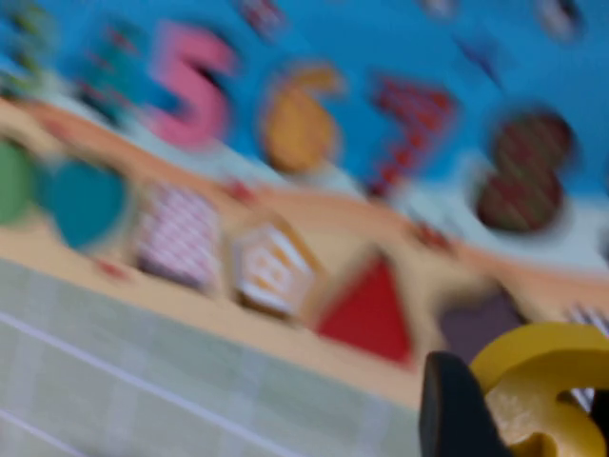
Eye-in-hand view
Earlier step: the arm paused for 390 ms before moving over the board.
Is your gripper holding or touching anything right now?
Nothing that can be clearly seen
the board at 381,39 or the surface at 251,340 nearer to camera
board at 381,39
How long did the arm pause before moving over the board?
390 ms
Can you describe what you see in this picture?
A blurry, tilted view shows a colourful puzzle board with number and shape pieces against a blue and sandy beach-like background, lying on a pale surface with light lines, with a black and yellow gripper at the lower right.
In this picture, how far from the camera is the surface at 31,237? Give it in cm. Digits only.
25.2
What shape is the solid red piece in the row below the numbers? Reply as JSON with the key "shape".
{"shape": "triangle"}
